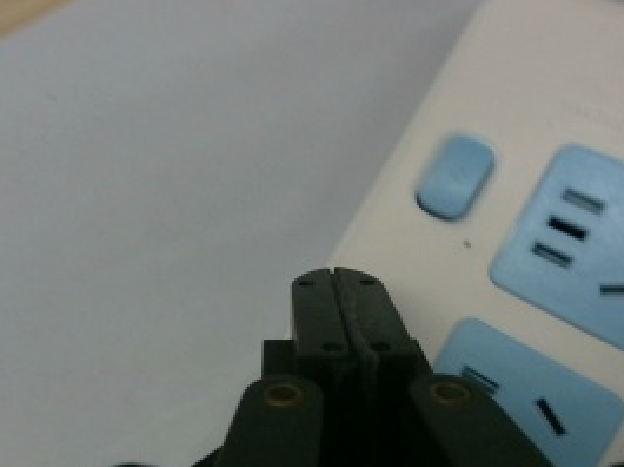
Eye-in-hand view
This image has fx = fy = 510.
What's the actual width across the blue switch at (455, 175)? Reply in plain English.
The width of the blue switch at (455, 175) is 1.2 centimeters.

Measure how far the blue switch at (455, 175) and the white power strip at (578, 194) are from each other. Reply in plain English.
A straight line from the blue switch at (455, 175) to the white power strip at (578, 194) would be 2.4 centimeters long.

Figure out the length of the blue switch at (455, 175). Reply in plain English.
Physically, the blue switch at (455, 175) is about 1.8 centimeters in length.

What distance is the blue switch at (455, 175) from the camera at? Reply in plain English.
The depth at the blue switch at (455, 175) is 11.0 centimeters.

